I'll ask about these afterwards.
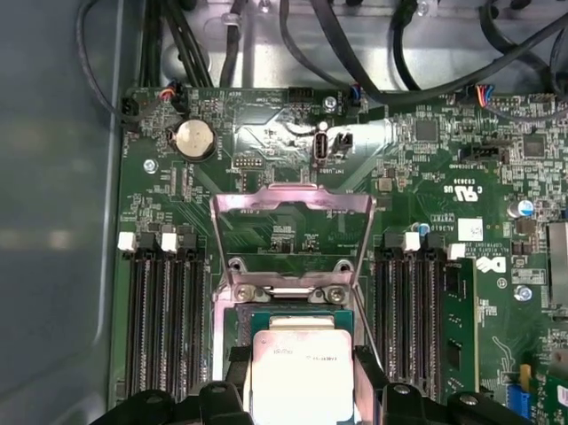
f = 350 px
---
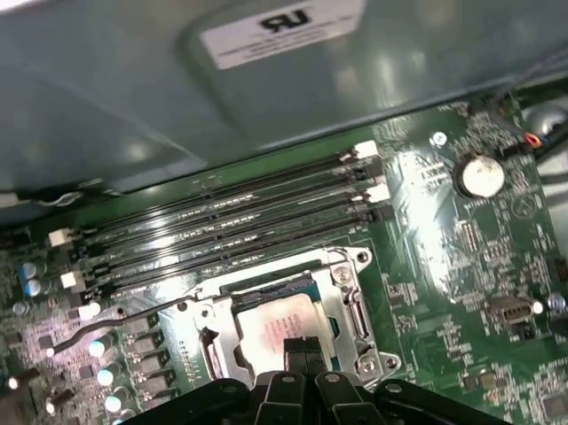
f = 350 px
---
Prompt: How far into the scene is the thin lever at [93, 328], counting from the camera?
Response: Approx. 7.1 inches

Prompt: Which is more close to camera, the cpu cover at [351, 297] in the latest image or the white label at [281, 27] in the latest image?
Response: The white label

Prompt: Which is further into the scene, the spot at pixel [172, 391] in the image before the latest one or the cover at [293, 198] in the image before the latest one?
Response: The spot at pixel [172, 391] in the image before the latest one

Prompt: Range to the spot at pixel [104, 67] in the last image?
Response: Approx. 2.5 inches

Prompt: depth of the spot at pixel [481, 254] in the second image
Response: Approx. 6.9 inches

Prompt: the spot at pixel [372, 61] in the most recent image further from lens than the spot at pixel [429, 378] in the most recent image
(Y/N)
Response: N

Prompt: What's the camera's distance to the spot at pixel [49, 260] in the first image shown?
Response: Approx. 5.3 inches

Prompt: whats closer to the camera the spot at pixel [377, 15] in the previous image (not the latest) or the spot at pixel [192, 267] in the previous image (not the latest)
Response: The spot at pixel [192, 267] in the previous image (not the latest)

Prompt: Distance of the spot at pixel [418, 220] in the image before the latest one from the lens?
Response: Approx. 7.2 inches

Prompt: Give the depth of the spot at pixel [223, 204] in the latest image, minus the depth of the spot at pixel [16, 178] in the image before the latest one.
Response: 2.3 inches

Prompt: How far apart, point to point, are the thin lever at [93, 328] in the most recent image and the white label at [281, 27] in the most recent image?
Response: Approx. 7.0 inches

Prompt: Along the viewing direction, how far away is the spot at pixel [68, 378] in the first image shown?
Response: Approx. 5.8 inches

